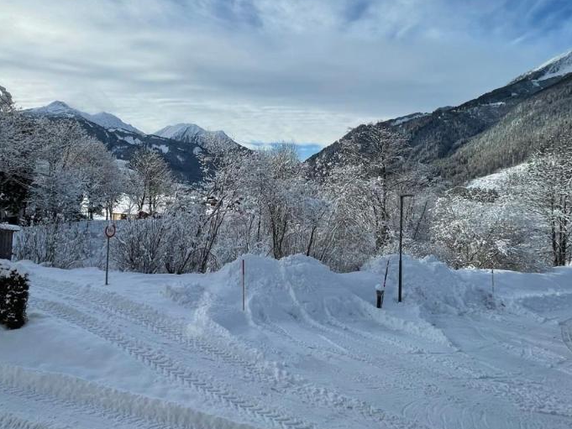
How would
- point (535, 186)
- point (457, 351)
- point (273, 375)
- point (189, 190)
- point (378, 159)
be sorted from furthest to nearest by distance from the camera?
point (535, 186), point (378, 159), point (189, 190), point (457, 351), point (273, 375)

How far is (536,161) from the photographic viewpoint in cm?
3202

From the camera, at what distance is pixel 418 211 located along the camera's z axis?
30378 mm

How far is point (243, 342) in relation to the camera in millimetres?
8606

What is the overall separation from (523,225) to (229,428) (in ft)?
94.2

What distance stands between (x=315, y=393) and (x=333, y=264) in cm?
1624

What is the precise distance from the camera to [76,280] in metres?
11.1

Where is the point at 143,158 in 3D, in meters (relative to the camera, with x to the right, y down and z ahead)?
(-17.73, -6.95, 48.46)

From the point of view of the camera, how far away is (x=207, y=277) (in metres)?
12.6

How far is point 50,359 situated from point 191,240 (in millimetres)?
11602

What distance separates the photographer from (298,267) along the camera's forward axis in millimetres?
12547

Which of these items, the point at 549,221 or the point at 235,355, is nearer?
the point at 235,355

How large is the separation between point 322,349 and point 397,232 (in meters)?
18.5

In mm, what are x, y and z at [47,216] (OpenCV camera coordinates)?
(-14263, 153, 22618)

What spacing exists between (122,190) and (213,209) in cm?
3100

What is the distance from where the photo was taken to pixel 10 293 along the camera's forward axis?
735 cm

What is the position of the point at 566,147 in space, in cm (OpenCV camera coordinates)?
(1787, -463, 3123)

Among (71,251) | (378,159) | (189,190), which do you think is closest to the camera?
(71,251)

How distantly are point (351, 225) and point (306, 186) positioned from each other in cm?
359

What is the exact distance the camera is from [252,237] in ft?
73.4

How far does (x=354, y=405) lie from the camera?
687 cm

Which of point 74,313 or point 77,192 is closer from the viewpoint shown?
point 74,313
